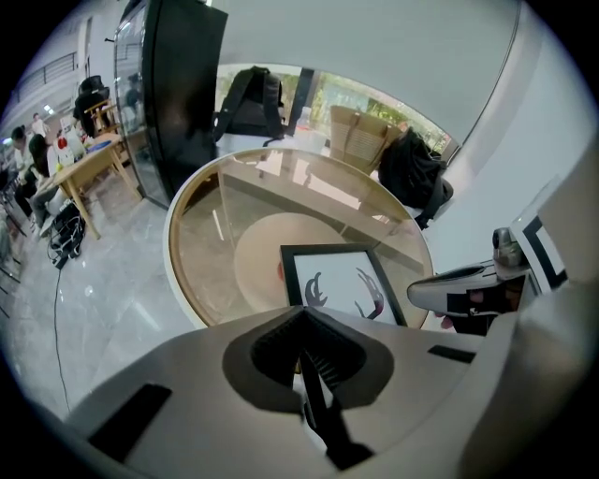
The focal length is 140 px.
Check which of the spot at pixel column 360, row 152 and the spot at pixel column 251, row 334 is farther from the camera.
the spot at pixel column 360, row 152
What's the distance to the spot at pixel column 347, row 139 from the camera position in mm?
540 millimetres
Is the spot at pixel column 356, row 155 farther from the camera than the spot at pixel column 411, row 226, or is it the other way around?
the spot at pixel column 356, row 155
